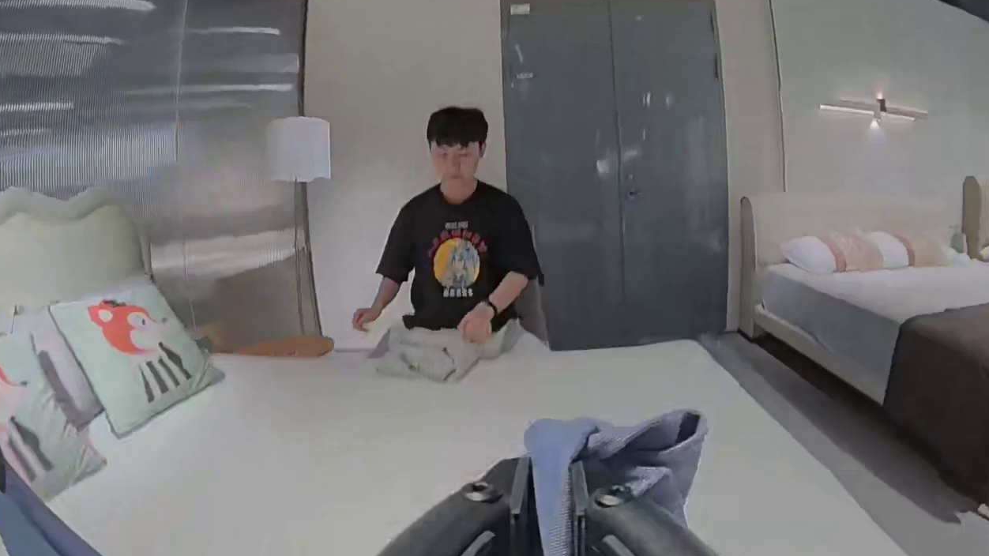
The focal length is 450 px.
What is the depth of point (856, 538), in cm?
46.0
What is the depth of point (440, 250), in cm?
146.1
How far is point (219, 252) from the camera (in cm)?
178.5
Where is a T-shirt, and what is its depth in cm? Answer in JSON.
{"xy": [464, 249], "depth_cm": 146.1}
